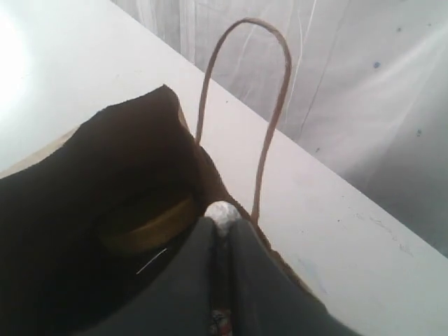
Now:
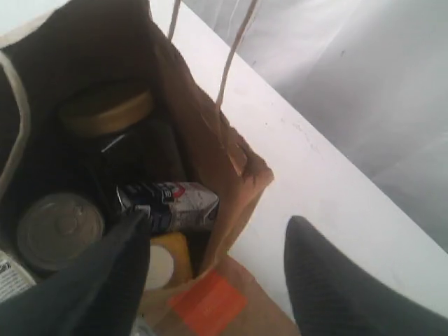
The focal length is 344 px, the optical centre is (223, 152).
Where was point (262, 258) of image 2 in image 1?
out of view
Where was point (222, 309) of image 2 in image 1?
out of view
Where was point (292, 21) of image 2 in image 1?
[353, 104]
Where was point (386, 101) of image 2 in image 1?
out of view
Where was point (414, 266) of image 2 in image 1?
out of view
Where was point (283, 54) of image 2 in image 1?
[349, 138]
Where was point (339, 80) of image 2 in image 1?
[421, 163]
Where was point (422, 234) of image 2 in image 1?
out of view
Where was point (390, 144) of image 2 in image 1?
out of view
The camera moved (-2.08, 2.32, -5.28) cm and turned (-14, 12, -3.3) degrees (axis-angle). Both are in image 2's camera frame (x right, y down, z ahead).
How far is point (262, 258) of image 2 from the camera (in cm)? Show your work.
In image 1: out of view, so can't triangulate
Estimated depth ≈ 47.5 cm
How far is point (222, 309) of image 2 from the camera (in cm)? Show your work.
In image 1: out of view, so can't triangulate
Estimated depth ≈ 40.9 cm
